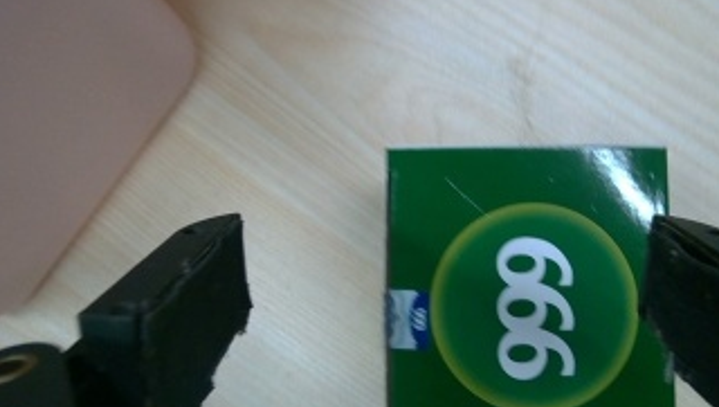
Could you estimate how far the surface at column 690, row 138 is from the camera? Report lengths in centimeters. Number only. 19.5
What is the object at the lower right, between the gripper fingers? It is a green box with white digits on it.
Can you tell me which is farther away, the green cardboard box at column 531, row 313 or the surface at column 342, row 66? surface at column 342, row 66
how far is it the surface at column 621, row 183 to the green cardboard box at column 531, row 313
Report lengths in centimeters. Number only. 4.1
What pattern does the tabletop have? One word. Woodgrain
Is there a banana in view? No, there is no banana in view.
